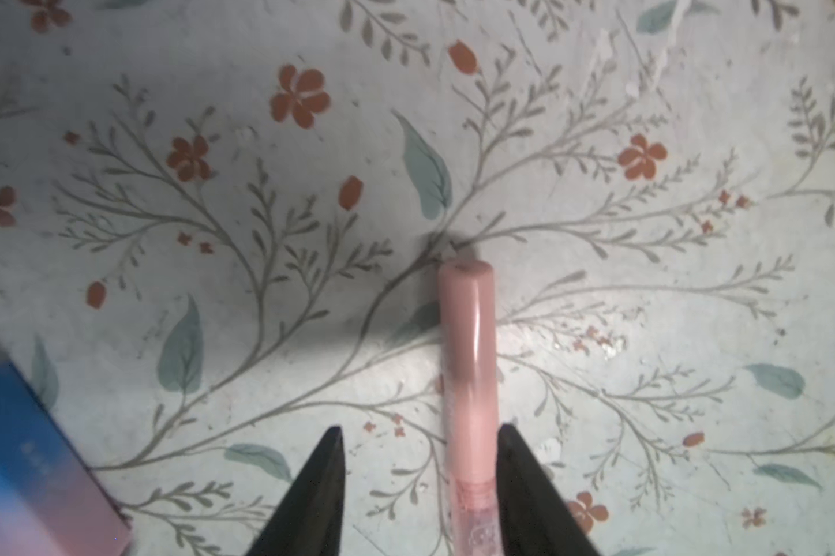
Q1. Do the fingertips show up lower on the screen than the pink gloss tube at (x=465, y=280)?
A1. yes

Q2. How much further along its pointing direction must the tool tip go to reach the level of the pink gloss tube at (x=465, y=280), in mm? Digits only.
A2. 31

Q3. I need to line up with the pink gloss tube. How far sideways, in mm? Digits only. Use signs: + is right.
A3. 14

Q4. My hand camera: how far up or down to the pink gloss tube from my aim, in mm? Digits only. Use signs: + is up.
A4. 24

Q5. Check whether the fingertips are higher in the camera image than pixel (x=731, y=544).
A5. yes

